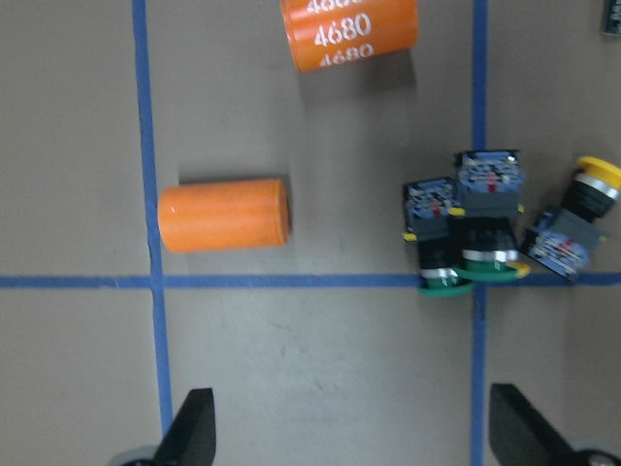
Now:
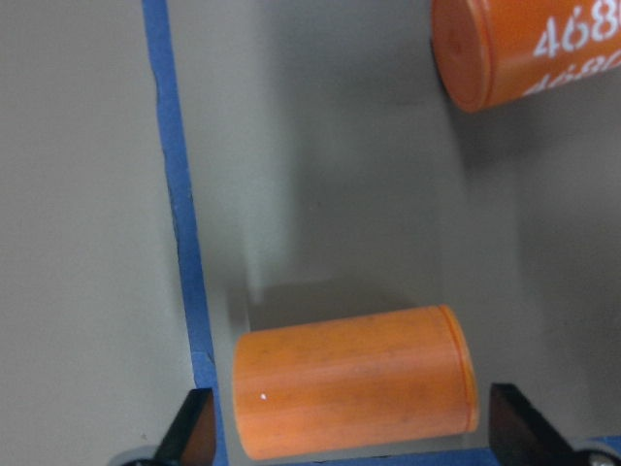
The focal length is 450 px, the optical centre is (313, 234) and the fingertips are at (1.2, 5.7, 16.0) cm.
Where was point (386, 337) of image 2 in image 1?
[241, 190]
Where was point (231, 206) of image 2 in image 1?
[173, 118]
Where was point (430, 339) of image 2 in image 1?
[261, 191]
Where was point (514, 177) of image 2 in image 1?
[331, 114]
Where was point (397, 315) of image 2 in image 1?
[250, 181]
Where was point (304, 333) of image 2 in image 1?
[201, 187]
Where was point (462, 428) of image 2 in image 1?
[272, 235]
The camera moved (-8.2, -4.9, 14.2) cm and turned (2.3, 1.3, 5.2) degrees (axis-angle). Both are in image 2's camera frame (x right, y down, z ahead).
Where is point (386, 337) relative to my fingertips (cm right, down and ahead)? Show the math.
In image 1: (241, 190)
Lens distortion: small
With the camera's turn undone = (241, 190) rotated by (-2.3, -1.3, -5.2) degrees = (228, 215)
Parallax in x = 228 - 386 = -158 px
Pixels from centre = 228 - 313 = -85 px
Depth = (focal length * move right - pixels from centre * move ahead) / parallax = (450 * (-8.2) - (-85) * 14.2) / (-158) = (-3690 - (-1207)) / (-158) = -2483 / (-158) = 15.7 cm
Right of the camera = (x - centre x) * depth / focal length = (386 - 313) * 15.7 / 450 = 2.5 cm
Down from the camera = (y - centre y) * depth / focal length = (337 - 234) * 15.7 / 450 = 3.6 cm
Offset = (right, down, depth) - fingertips = (2.5, 3.6, 15.7) - (1.2, 5.7, 16.0) = (1.3, -2.1, -0.3) cm
Between the fingers? no
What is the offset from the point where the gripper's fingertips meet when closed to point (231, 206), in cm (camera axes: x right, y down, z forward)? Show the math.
In image 1: (173, 118)
Lens distortion: small
With the camera's turn undone = (173, 118) rotated by (-2.3, -1.3, -5.2) degrees = (154, 150)
Parallax in x = 154 - 231 = -77 px
Pixels from centre = 154 - 313 = -159 px
Depth = (focal length * move right - pixels from centre * move ahead) / parallax = (450 * (-8.2) - (-159) * 14.2) / (-77) = (-3690 - (-2257.8)) / (-77) = -1432.2 / (-77) = 18.6 cm
Right of the camera = (x - centre x) * depth / focal length = (231 - 313) * 18.6 / 450 = -3.4 cm
Down from the camera = (y - centre y) * depth / focal length = (206 - 234) * 18.6 / 450 = -1.2 cm
Offset = (right, down, depth) - fingertips = (-3.4, -1.2, 18.6) - (1.2, 5.7, 16.0) = (-4.6, -6.9, 2.6) cm
Between the fingers? no
